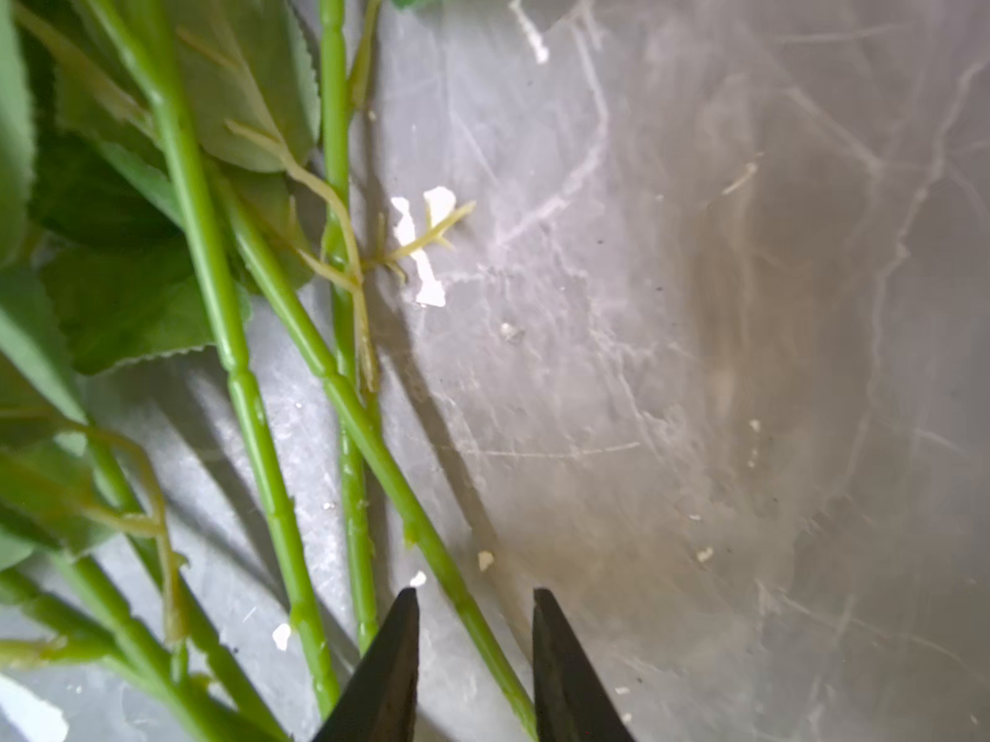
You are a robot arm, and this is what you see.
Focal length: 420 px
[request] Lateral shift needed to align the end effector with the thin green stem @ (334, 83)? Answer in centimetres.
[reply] Something like 2.8 cm left.
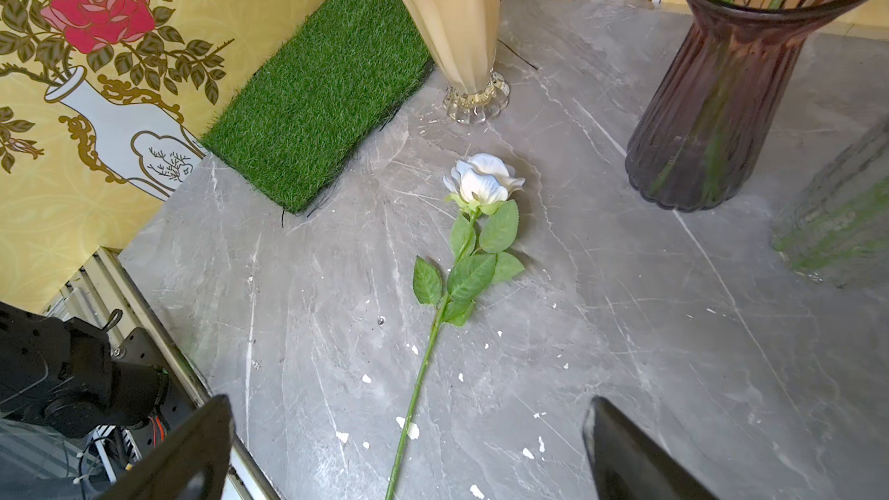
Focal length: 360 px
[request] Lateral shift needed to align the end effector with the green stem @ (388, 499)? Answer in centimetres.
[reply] Something like 1.4 cm left.
